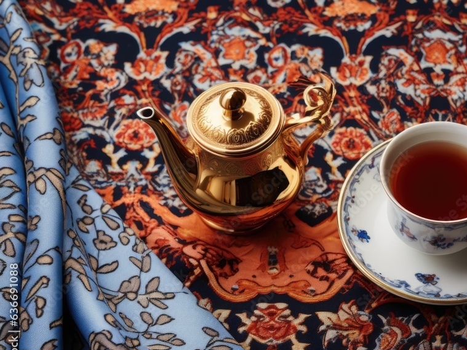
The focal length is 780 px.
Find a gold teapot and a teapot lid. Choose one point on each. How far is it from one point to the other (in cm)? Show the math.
Gold teapot: at (242, 151), depth ≈ 51.7 cm
Teapot lid: at (235, 119), depth ≈ 51.8 cm
Offset in the image plane ≈ 2.2 cm
Depth offset = 51.8 − 51.7 = 0.1 cm
Straight-line distance = √(offset in the image plane² + depth offset²) = √(2.2² + 0.1²) = 2.2 cm
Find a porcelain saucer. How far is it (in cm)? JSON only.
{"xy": [435, 270], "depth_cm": 55.5}
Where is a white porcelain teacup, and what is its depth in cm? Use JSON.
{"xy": [448, 186], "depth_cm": 54.7}
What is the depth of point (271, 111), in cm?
53.0
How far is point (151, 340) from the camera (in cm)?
55.2
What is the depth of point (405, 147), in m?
0.547
